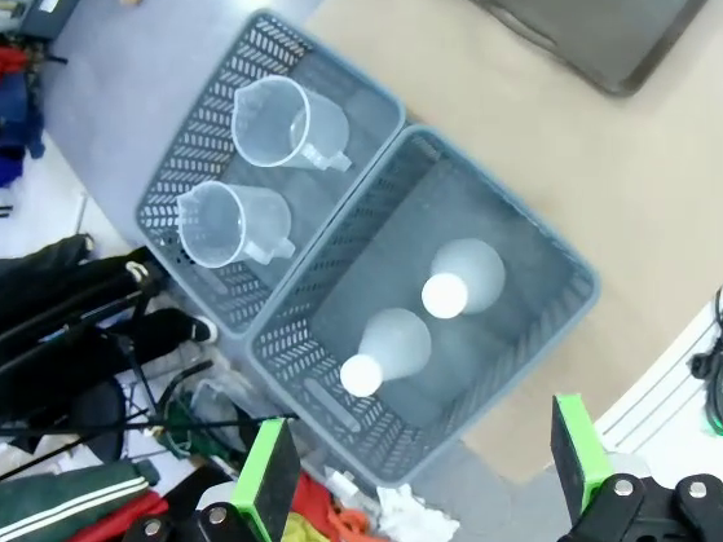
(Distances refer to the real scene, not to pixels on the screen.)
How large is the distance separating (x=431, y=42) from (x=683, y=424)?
0.635 m

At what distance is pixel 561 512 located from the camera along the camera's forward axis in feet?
4.462

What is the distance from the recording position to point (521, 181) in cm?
49.3

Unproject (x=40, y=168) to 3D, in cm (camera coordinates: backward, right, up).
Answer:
(-218.4, -181.8, 59.1)

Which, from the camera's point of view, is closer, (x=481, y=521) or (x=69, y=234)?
(x=481, y=521)

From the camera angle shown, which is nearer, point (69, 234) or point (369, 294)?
point (369, 294)

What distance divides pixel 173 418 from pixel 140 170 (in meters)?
1.057

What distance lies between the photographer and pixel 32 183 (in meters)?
2.228

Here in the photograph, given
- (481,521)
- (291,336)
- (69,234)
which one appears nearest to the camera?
(291,336)

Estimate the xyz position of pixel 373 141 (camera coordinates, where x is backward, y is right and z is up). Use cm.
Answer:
(-54.2, 1.3, 15.3)

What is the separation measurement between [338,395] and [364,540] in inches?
46.23

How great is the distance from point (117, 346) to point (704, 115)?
1655 mm

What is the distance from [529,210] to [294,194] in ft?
1.020

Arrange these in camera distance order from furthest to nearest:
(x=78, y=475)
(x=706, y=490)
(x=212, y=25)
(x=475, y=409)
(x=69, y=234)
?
(x=69, y=234) > (x=212, y=25) > (x=78, y=475) > (x=475, y=409) > (x=706, y=490)

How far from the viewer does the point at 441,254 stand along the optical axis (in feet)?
1.650

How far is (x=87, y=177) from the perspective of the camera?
2.018 meters

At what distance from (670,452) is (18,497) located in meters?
1.349

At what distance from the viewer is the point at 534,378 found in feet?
1.681

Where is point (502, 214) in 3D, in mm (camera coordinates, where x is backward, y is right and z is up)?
(-499, 155, 63)

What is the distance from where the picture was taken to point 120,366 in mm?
1484

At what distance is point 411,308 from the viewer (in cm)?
54.9

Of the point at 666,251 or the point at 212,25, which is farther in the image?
the point at 212,25

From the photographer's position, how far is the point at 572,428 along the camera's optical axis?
0.107 meters
